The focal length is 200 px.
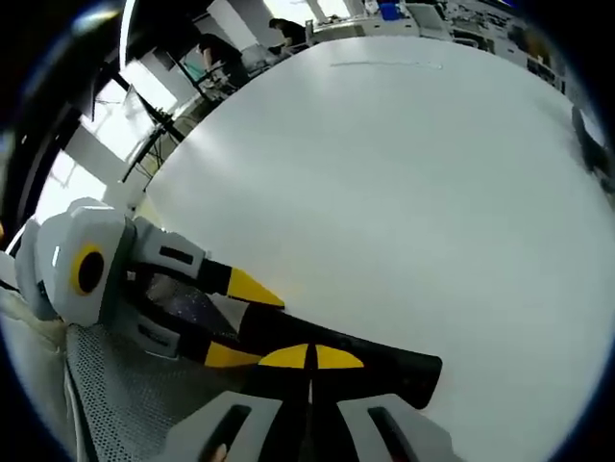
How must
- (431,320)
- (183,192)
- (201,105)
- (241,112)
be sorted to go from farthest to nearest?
(201,105)
(241,112)
(183,192)
(431,320)

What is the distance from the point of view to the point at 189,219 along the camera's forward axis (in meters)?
0.284

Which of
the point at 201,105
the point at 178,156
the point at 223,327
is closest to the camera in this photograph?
the point at 223,327

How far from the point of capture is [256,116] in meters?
0.364

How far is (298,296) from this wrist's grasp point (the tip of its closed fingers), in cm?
4.2

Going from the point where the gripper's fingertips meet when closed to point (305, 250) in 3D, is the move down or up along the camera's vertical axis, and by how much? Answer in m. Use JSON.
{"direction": "up", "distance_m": 0.053}

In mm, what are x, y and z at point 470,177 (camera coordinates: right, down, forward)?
(156, -68, 140)

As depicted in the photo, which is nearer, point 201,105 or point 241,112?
point 241,112

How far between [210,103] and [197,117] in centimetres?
19.8

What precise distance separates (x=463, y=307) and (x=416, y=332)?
0.040 meters

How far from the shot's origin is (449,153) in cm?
15.8

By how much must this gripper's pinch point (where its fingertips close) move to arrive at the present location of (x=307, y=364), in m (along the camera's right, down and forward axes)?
(-0.012, 0.002, -0.040)

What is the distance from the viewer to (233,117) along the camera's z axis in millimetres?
429

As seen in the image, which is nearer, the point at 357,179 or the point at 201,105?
the point at 357,179

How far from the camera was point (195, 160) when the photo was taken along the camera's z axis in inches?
15.68

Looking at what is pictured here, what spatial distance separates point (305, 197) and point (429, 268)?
0.443 feet

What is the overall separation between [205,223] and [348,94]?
1.035 ft

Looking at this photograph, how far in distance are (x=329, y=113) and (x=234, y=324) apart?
312 mm

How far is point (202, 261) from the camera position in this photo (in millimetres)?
131

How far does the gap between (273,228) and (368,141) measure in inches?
5.80

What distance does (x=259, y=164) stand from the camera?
26.4 cm

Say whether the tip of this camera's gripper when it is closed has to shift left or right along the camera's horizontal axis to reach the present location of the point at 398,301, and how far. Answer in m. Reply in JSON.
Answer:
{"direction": "right", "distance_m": 0.053}

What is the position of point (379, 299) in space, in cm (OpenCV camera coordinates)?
(5.1, 3.7, 13.7)

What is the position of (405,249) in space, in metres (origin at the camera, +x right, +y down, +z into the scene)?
(0.075, 0.001, 0.143)

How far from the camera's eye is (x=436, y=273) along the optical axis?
0.127 metres

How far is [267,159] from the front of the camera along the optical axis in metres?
0.263

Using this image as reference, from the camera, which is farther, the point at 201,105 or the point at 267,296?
the point at 201,105
